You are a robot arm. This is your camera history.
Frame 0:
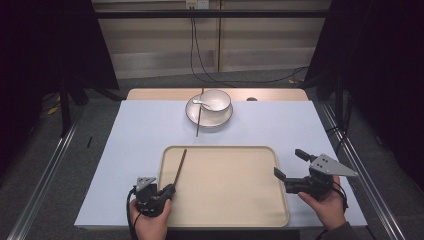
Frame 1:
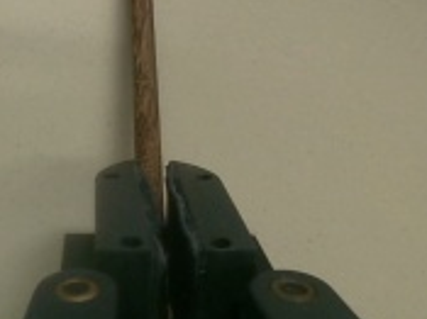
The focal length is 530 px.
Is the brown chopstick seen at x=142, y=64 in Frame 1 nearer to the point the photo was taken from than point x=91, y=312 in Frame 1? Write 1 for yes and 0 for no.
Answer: 0
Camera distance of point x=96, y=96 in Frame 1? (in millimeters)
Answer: approx. 133 millimeters
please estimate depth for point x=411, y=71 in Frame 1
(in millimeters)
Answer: approx. 230 millimeters
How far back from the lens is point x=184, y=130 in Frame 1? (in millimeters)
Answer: approx. 145 millimeters
